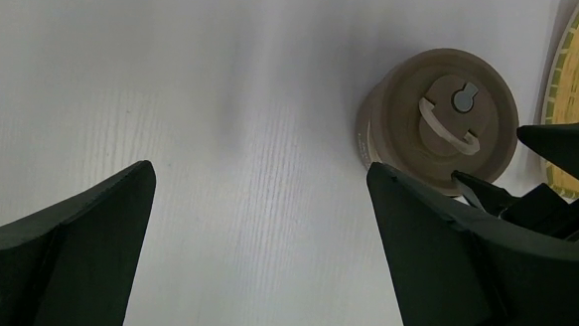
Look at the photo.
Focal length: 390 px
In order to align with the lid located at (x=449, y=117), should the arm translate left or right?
right
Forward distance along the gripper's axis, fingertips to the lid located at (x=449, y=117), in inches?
4.6 inches
